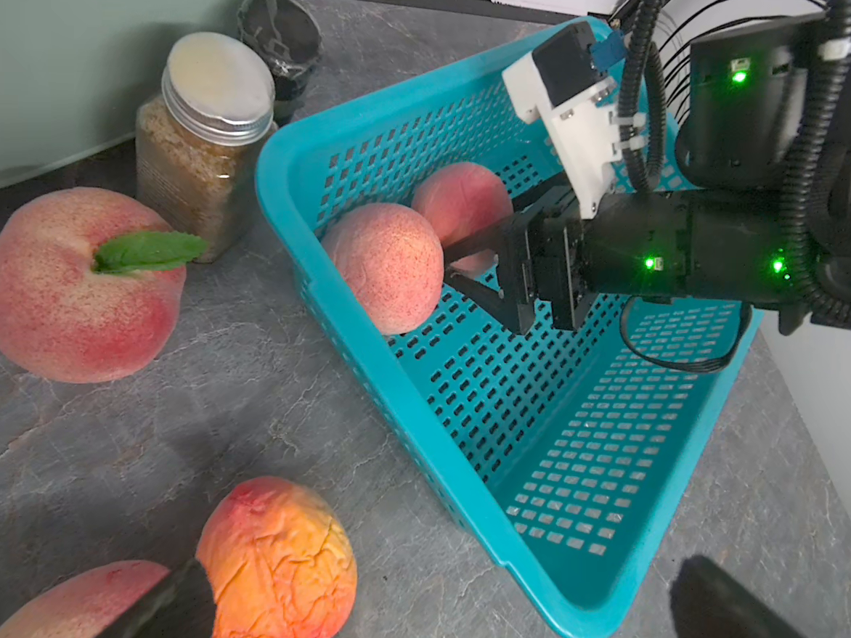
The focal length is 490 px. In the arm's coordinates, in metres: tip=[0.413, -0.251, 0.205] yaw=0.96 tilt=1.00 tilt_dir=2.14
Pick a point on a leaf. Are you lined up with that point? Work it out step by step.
Leaf: at (147, 251)
Where the gripper would land if lowered vertically: (275, 556)
Offset right in the picture: about -0.070 m
Offset up in the picture: about 0.112 m
Picture right, in the arm's axes = (cos(yaw), sin(yaw)) = (cos(0.96), sin(0.96)) = (0.574, 0.819)
Picture up, in the arm's axes = (-sin(yaw), cos(yaw)) = (-0.819, 0.574)
Move = offset right * picture right + offset up * picture up = -0.070 * (0.574, 0.819) + 0.112 * (-0.819, 0.574) = (-0.132, 0.007) m
Goal = tip + move = (0.413, -0.251) + (-0.132, 0.007) = (0.281, -0.244) m
Distance to move = sqrt((-0.132)^2 + 0.007^2) = 0.132 m
Lined up (within 0.02 m)? 0.132 >= 0.02, so no
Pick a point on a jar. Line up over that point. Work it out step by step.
Jar: at (201, 150)
Where the gripper would land if lowered vertically: (275, 556)
Offset right in the picture: about -0.059 m
Offset up in the picture: about 0.149 m
Picture right, in the arm's axes = (cos(yaw), sin(yaw)) = (cos(0.96), sin(0.96)) = (0.574, 0.819)
Picture up, in the arm's axes = (-sin(yaw), cos(yaw)) = (-0.819, 0.574)
Move = offset right * picture right + offset up * picture up = -0.059 * (0.574, 0.819) + 0.149 * (-0.819, 0.574) = (-0.156, 0.037) m
Goal = tip + move = (0.413, -0.251) + (-0.156, 0.037) = (0.257, -0.214) m
Distance to move = sqrt((-0.156)^2 + 0.037^2) = 0.160 m
Lined up to begin with (within 0.02 m)? 0.160 >= 0.02, so no
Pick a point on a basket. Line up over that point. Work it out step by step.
Basket: at (579, 466)
Where the gripper would land if lowered vertically: (275, 556)
Offset right in the picture: about 0.193 m
Offset up in the picture: about 0.047 m
Picture right, in the arm's axes = (cos(yaw), sin(yaw)) = (cos(0.96), sin(0.96)) = (0.574, 0.819)
Picture up, in the arm's axes = (-sin(yaw), cos(yaw)) = (-0.819, 0.574)
Move = offset right * picture right + offset up * picture up = 0.193 * (0.574, 0.819) + 0.047 * (-0.819, 0.574) = (0.072, 0.185) m
Goal = tip + move = (0.413, -0.251) + (0.072, 0.185) = (0.485, -0.066) m
Distance to move = sqrt(0.072^2 + 0.185^2) = 0.199 m
Lined up to begin with (within 0.02 m)? 0.199 >= 0.02, so no
